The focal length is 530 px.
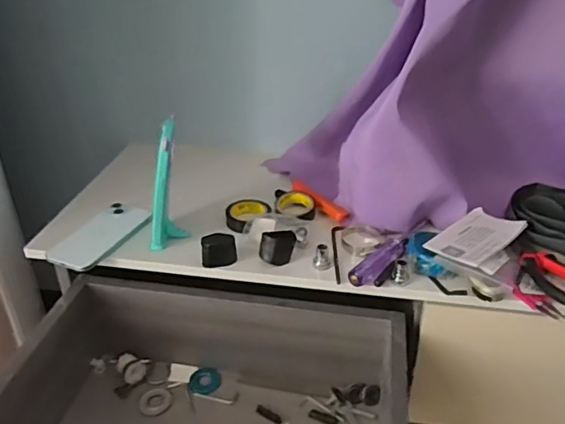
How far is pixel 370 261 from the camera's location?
63.4 cm

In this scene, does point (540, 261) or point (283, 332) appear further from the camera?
point (283, 332)

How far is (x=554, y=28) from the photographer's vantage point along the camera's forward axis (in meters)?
0.677

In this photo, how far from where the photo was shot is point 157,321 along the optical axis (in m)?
0.738

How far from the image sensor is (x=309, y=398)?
722mm

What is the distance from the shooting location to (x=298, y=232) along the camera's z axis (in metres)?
0.706

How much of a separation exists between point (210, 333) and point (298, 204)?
0.222 m

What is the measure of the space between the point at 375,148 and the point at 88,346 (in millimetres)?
477

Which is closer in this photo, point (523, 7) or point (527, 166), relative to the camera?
point (523, 7)

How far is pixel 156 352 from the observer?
2.499 ft

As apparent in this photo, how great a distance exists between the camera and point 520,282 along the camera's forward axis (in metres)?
0.621

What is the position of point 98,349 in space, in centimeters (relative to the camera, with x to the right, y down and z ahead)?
(-26.0, 19.4, 74.4)

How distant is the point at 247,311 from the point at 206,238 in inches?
4.88

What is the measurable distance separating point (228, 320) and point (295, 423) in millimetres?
160

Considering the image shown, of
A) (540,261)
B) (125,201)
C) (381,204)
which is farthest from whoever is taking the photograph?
(125,201)

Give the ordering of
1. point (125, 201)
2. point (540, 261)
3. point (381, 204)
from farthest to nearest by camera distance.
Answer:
point (125, 201), point (381, 204), point (540, 261)

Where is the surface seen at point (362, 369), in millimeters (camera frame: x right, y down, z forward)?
(111, 218, 726)

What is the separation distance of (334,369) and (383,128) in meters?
0.335

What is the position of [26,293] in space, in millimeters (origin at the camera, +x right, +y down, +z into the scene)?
(-415, 132, 854)

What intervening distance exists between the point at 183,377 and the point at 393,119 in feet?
1.495

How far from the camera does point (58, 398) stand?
2.208 feet

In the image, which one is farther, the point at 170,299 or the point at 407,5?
the point at 170,299

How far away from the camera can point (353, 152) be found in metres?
0.695
